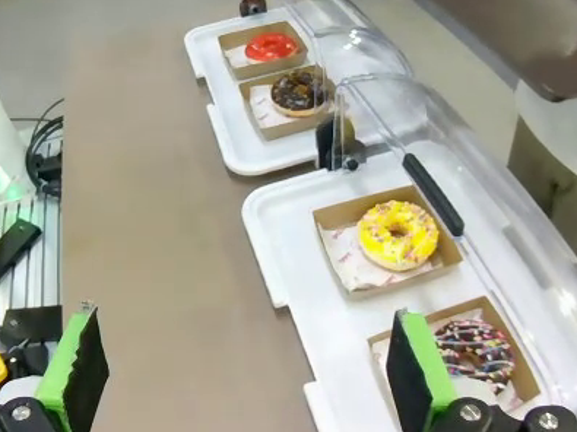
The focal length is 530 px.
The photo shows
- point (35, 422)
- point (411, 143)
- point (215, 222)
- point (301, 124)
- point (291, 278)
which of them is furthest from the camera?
point (301, 124)

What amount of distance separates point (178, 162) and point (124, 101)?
0.219 metres

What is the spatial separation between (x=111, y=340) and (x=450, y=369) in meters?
0.373

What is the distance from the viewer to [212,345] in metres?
0.573

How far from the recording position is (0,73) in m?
2.637

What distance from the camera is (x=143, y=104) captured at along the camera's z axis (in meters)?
0.892

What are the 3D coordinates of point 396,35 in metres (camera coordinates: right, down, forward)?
(0.575, -0.917, 2.602)

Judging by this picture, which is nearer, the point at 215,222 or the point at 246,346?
the point at 246,346

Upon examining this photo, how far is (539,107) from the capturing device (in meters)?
0.763

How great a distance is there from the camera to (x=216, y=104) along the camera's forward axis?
0.828 m

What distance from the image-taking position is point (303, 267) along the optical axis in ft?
2.057

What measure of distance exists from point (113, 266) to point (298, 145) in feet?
1.018

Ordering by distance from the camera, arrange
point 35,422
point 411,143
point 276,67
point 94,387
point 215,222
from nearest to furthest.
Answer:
point 35,422
point 94,387
point 411,143
point 215,222
point 276,67

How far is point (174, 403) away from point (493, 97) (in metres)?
2.109

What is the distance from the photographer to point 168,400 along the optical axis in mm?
531

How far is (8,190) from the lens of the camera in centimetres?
95.1

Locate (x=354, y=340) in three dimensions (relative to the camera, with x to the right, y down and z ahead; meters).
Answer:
(0.072, 0.134, 0.559)

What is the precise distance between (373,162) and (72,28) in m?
2.806

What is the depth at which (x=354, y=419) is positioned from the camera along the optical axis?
498mm

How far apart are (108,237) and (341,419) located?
39.3cm

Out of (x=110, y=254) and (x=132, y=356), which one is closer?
(x=132, y=356)

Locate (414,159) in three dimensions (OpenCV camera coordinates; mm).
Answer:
(111, -48, 457)

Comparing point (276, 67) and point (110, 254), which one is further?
point (276, 67)
